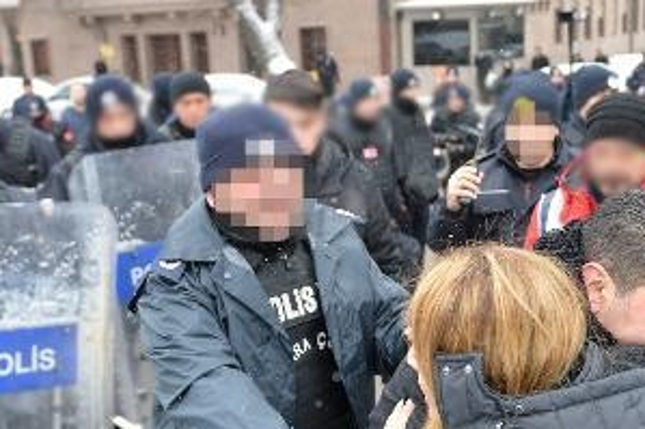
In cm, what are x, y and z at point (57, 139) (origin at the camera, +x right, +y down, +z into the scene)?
(-253, -71, 934)

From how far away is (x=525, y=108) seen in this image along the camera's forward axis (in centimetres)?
393

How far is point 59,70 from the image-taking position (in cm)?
3538

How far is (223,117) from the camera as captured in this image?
230 cm

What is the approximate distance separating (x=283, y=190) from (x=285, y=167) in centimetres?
6

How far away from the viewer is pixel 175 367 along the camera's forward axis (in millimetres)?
2136

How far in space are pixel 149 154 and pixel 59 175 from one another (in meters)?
0.58

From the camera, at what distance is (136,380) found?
4.83 meters

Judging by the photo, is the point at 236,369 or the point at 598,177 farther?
the point at 598,177

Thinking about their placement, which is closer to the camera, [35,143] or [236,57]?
[35,143]

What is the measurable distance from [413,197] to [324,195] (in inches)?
112

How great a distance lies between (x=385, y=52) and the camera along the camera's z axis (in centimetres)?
2880

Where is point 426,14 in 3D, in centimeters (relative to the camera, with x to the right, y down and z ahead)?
(311, -598, 2909)

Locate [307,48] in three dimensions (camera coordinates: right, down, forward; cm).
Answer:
(-46, -515, 3037)

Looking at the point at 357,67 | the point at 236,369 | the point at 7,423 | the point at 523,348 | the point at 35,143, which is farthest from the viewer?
the point at 357,67

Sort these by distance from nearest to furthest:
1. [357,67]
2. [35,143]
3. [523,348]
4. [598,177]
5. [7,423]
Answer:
[523,348] < [598,177] < [7,423] < [35,143] < [357,67]

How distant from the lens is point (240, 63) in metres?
30.8

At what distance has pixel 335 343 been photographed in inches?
91.0

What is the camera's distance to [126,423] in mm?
4633

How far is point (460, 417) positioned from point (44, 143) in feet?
20.6

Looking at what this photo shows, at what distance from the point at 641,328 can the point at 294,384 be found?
89 cm

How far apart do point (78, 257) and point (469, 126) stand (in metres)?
8.11

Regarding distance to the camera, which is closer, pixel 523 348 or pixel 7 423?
pixel 523 348
